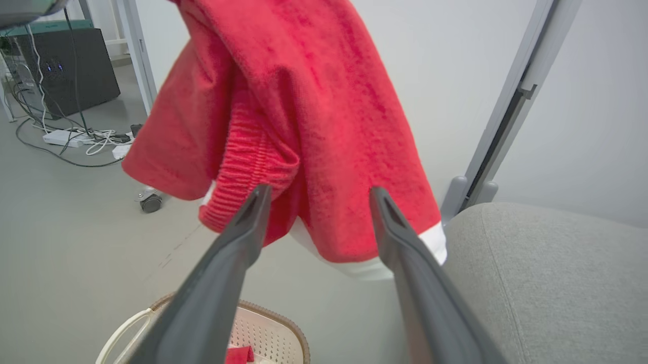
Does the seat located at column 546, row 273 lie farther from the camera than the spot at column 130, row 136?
No.

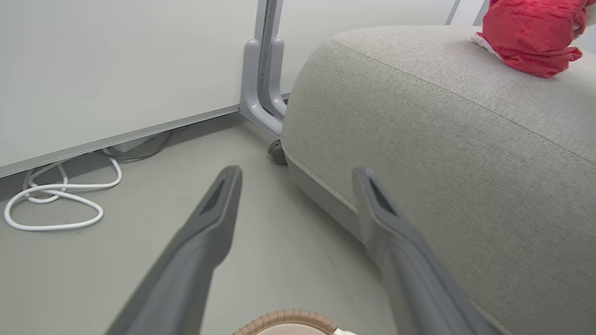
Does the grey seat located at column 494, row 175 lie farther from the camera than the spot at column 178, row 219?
No.

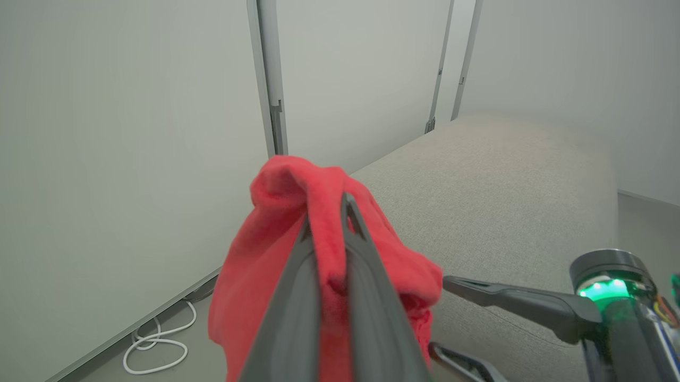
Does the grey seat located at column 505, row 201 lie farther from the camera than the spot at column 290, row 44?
No.

